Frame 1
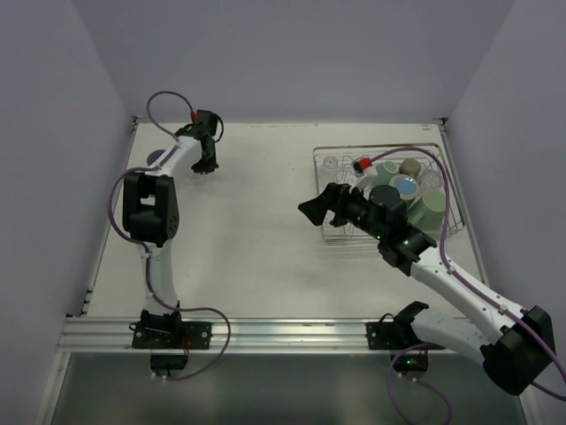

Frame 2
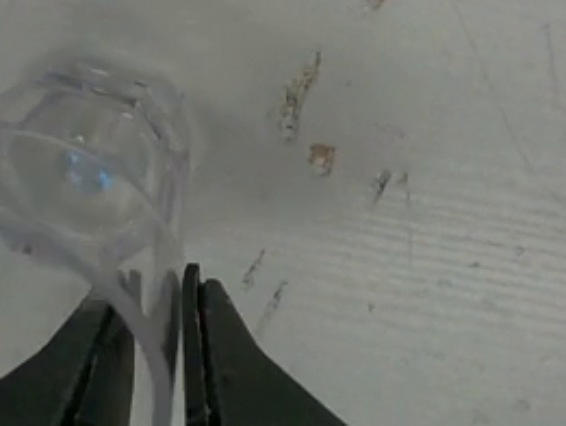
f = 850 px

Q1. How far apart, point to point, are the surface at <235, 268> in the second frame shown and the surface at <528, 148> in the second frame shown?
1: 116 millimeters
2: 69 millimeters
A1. 2

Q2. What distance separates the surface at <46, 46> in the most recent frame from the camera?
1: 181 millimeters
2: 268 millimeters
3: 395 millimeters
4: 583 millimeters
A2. 1

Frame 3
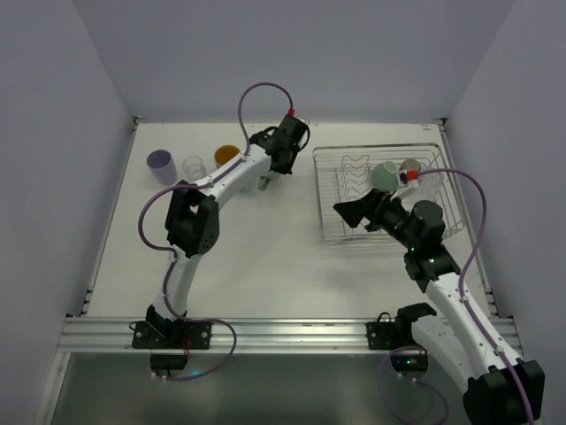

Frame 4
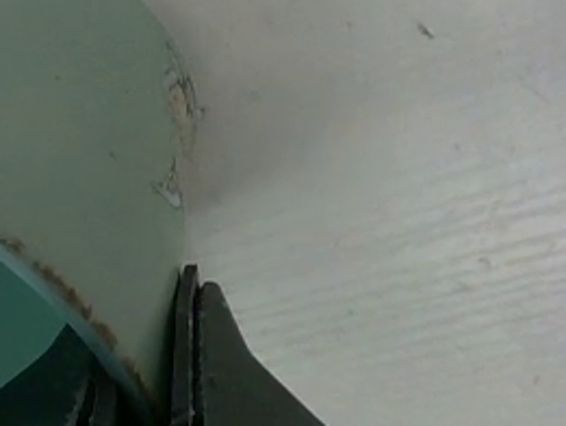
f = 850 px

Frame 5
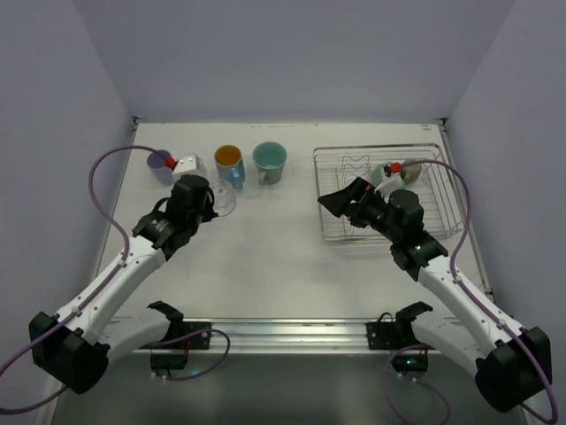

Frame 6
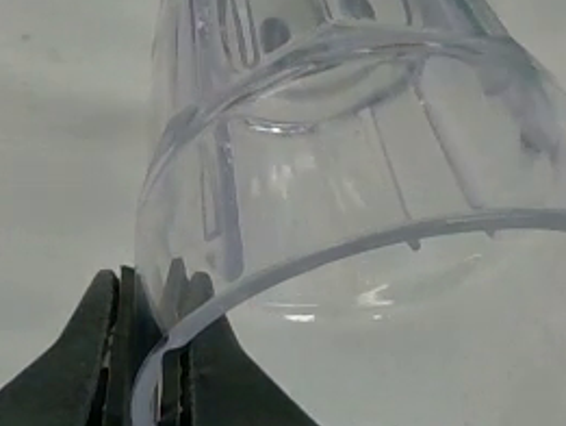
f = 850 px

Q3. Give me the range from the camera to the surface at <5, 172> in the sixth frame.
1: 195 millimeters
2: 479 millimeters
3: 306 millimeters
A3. 3

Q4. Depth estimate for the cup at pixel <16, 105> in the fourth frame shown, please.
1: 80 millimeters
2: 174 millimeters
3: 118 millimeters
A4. 3

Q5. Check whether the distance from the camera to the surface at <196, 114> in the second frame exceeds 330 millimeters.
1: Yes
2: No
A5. 2

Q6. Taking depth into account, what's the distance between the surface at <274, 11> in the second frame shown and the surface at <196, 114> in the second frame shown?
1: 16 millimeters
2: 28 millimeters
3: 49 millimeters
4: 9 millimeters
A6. 2

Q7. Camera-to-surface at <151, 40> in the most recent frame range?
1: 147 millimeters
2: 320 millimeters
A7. 2

